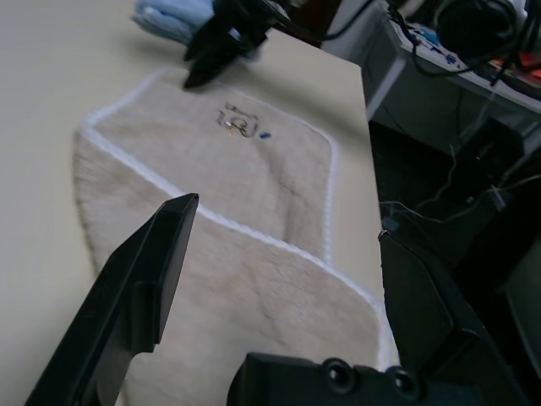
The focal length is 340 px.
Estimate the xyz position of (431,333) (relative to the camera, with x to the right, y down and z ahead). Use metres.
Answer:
(0.043, 0.034, 0.088)

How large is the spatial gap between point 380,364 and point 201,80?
0.324 meters

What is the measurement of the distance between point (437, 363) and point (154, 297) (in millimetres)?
74

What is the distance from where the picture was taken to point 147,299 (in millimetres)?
79

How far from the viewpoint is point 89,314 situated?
2.65 inches

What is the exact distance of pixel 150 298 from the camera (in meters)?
0.079

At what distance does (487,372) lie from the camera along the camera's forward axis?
7.4 centimetres

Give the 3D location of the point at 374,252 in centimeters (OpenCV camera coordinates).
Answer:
(9.6, 4.4, 30.6)

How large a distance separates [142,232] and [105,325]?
0.033 meters

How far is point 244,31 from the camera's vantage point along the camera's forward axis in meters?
0.358

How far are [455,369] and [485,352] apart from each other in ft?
0.036

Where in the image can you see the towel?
(279, 178)

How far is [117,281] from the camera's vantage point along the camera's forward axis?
76mm

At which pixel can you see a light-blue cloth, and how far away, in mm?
(170,18), 427 mm

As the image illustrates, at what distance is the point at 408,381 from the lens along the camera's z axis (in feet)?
0.201

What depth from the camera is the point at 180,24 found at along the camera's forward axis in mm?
432
